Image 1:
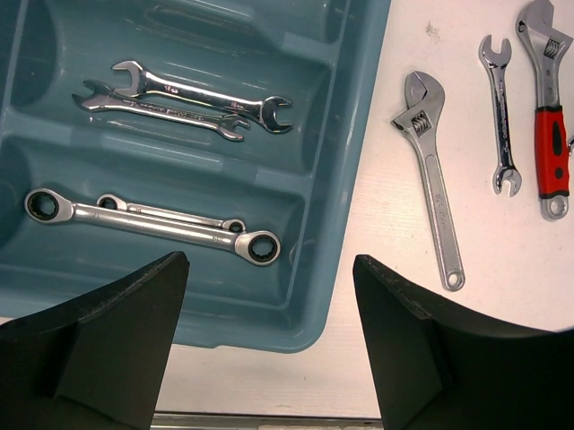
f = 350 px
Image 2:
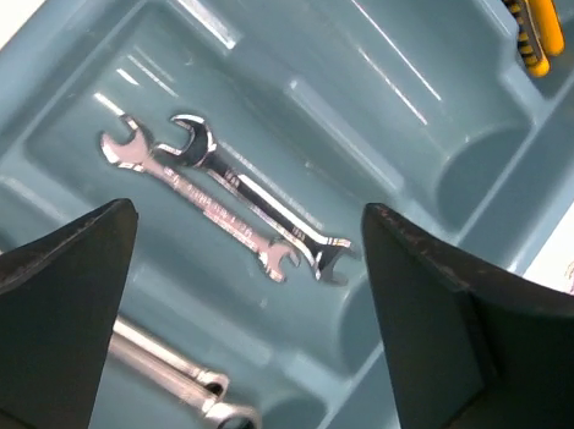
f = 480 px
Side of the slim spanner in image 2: left.
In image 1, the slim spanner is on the right.
